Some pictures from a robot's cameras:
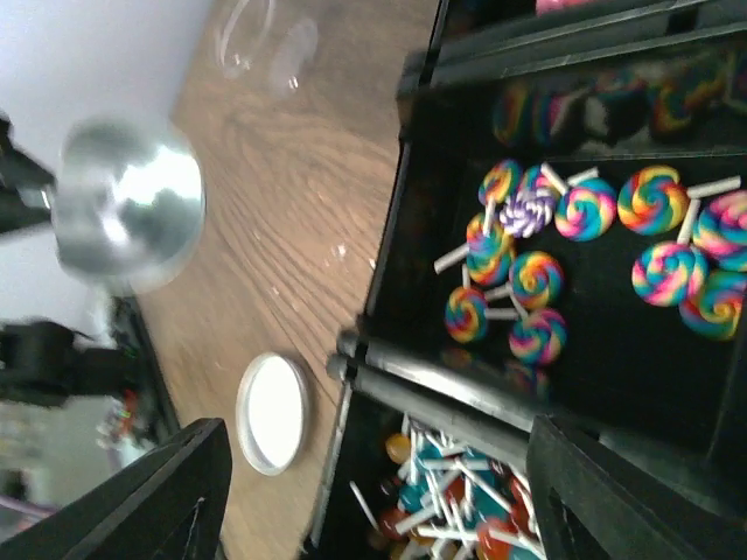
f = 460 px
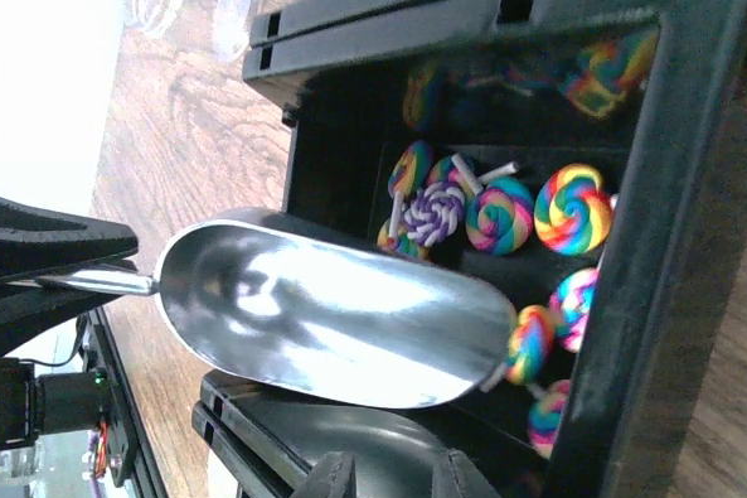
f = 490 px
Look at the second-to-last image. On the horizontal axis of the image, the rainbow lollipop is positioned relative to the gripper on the right.
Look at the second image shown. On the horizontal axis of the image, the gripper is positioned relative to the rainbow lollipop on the left.
